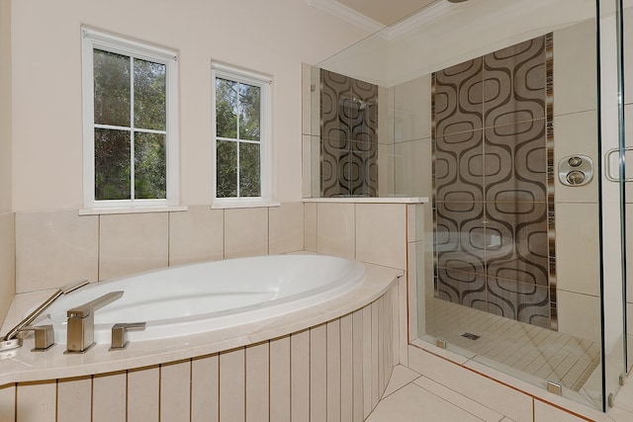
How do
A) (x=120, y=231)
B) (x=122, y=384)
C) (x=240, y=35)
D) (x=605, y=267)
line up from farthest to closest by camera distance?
(x=240, y=35) > (x=120, y=231) > (x=605, y=267) > (x=122, y=384)

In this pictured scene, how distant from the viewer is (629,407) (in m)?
1.29

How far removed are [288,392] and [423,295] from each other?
43.6 inches

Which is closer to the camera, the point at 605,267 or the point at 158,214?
the point at 605,267

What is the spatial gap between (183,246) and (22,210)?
807mm

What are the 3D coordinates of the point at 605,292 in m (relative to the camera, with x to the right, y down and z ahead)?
(1.24, 0.35, 1.40)

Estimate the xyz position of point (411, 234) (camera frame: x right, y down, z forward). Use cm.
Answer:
(56, 14, 191)

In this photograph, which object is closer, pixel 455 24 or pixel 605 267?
pixel 605 267

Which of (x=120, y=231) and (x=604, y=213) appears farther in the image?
(x=120, y=231)

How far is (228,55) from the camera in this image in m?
2.28

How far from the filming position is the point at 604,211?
54.6 inches

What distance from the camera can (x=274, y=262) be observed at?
2246 millimetres

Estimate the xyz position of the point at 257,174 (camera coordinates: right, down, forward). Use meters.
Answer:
(-0.46, -0.29, 2.57)

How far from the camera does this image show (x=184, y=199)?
2113 mm

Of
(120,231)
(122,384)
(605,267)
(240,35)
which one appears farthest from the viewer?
(240,35)

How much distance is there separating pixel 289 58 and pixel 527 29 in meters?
1.63

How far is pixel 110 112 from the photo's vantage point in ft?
6.26

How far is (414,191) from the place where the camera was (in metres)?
2.23

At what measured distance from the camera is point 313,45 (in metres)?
2.79

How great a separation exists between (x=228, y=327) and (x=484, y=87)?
6.83ft

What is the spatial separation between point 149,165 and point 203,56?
0.80m

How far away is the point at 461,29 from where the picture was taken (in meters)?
2.15

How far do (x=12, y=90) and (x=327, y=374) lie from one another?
1966mm
